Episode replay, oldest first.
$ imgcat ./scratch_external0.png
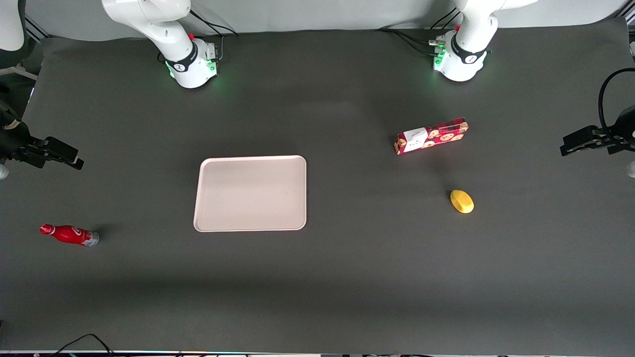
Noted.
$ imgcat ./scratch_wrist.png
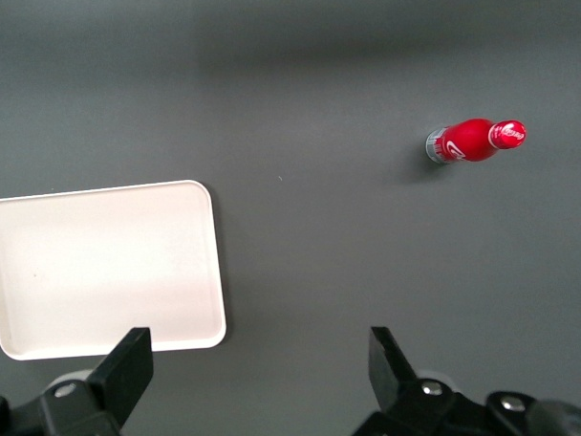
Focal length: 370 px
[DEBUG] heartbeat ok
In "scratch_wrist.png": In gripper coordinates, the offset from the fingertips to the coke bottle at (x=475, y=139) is 22.5 centimetres to the right, 9.6 centimetres up and 26.5 centimetres forward.
